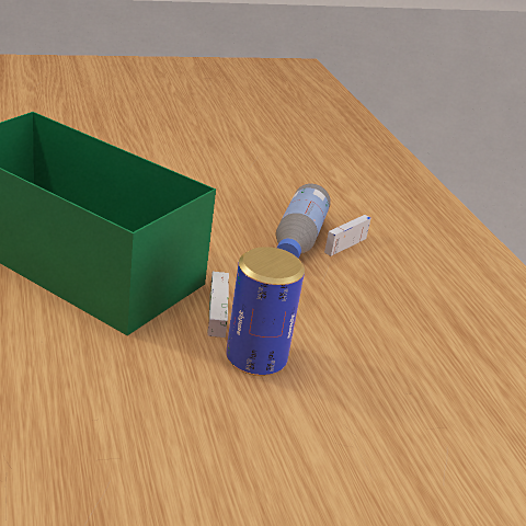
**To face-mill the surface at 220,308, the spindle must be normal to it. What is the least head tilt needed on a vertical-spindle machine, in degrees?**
roughly 0°

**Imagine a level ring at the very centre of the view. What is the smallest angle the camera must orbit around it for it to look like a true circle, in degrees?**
roughly 59°

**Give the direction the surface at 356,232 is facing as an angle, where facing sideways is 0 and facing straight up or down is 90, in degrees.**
roughly 0°

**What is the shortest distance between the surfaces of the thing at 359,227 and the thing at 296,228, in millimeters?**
roughly 13 millimetres

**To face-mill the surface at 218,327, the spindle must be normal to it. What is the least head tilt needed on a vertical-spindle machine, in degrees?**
roughly 90°

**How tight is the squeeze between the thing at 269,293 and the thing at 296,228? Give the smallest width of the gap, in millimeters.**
roughly 150 millimetres

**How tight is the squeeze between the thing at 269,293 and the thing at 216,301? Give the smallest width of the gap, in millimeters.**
roughly 12 millimetres

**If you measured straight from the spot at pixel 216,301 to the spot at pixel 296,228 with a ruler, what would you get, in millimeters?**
roughly 178 millimetres

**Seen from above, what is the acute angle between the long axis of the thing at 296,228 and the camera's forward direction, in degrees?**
roughly 10°

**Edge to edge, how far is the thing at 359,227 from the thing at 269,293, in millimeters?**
roughly 216 millimetres

